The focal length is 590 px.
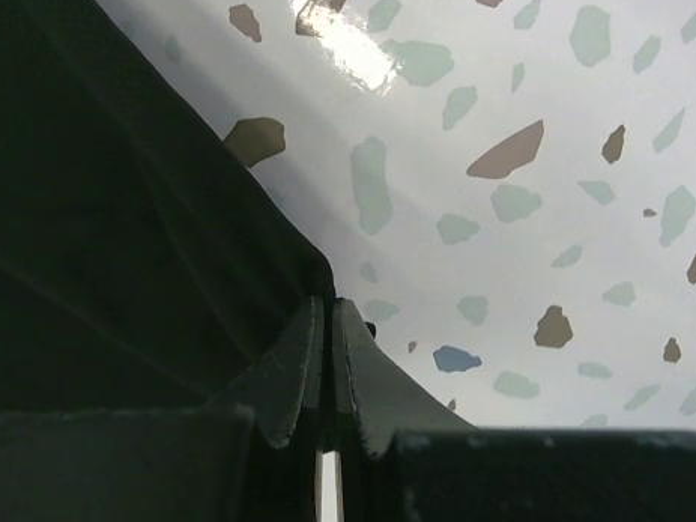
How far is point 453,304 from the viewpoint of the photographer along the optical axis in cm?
21.2

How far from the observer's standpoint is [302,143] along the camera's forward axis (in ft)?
0.58

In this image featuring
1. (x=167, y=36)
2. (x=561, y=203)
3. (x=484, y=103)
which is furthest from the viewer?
(x=561, y=203)

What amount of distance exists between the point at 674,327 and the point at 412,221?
0.12m

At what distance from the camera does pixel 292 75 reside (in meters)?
0.17

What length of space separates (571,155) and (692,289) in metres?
0.08

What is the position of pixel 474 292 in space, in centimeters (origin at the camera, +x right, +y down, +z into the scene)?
(4.5, 1.1, 21.1)

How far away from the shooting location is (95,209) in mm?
170

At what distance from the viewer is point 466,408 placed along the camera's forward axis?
23.6cm

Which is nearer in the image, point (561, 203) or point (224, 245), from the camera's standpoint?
point (224, 245)

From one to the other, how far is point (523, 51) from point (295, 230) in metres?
0.09

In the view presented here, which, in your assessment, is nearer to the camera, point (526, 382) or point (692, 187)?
point (692, 187)

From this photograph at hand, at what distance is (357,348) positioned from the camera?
0.357ft

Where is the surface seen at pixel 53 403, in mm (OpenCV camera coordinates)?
(-100, 48, 198)

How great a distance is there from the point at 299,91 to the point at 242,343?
81 millimetres

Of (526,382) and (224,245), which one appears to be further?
(526,382)

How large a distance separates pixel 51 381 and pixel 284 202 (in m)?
0.10

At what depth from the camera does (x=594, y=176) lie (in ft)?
0.65

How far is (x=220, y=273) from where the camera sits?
0.584 feet

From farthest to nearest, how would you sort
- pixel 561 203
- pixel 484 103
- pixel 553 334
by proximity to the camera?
pixel 553 334 > pixel 561 203 > pixel 484 103

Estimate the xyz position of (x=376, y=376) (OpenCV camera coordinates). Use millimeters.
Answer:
(4, 18, 95)

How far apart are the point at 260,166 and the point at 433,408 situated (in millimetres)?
111

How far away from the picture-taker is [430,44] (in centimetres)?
16.9
